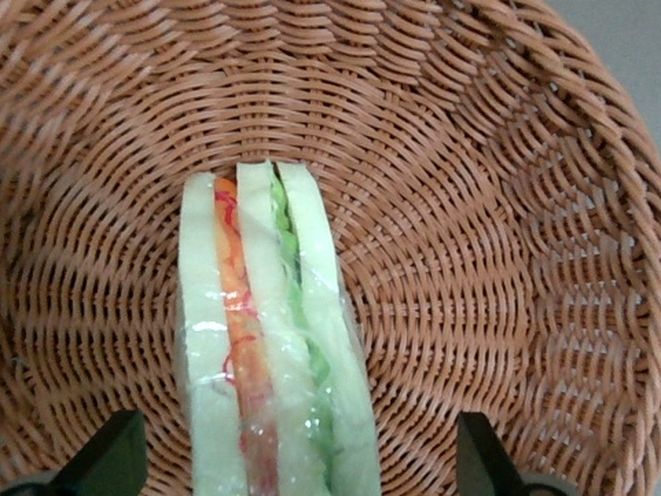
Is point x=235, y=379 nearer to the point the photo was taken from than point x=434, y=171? Yes
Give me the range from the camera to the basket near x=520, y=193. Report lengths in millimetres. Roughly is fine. 214 mm
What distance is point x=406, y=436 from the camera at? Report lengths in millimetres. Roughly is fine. 226 mm
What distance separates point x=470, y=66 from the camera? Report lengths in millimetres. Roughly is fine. 194 mm
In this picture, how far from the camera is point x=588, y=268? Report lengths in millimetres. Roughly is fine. 198 mm
